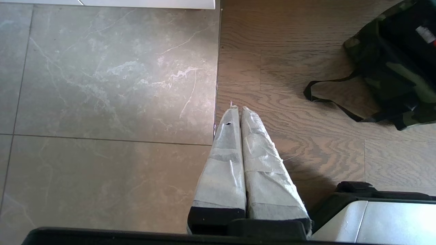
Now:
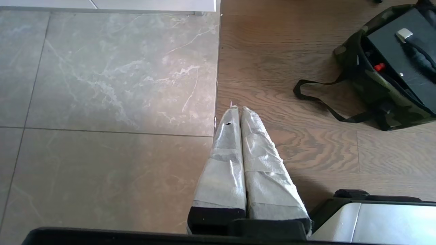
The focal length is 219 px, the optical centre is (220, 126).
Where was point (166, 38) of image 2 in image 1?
[161, 36]
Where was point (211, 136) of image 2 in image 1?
[210, 144]
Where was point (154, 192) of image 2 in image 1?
[151, 203]
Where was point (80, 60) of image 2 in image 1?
[69, 60]
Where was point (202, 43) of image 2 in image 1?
[201, 42]
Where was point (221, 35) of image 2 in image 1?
[222, 32]
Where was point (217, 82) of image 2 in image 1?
[217, 86]
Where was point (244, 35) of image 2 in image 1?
[247, 33]
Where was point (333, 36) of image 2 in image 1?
[343, 35]
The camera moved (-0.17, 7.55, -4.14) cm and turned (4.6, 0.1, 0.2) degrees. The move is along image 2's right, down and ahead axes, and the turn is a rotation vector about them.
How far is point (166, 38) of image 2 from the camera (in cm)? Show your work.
Match in image 1: (161, 36)
Lens distortion: small
Corrected for the turn = (161, 36) rotated by (-4.6, -0.1, -0.2) degrees = (162, 56)
Parallax in y = 56 - 38 = 18 px
Pixels from centre = 56 - 126 = -70 px
Depth = (focal length × move down - pixels from centre × move ahead) / parallax = (219 × 7.55 - (-70) × (-4.14)) / 18 = (1653.45 - 289.8) / 18 = 1363.65 / 18 = 75.8 cm
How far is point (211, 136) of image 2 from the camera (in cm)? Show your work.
Match in image 1: (210, 144)
Lens distortion: small
Corrected for the turn = (210, 144) rotated by (-4.6, -0.1, -0.2) degrees = (210, 162)
Parallax in y = 162 - 136 = 26 px
Pixels from centre = 162 - 126 = 36 px
Depth = (focal length × move down - pixels from centre × move ahead) / parallax = (219 × 7.55 - 36 × (-4.14)) / 26 = (1653.45 - (-149.04)) / 26 = 1802.49 / 26 = 69.3 cm
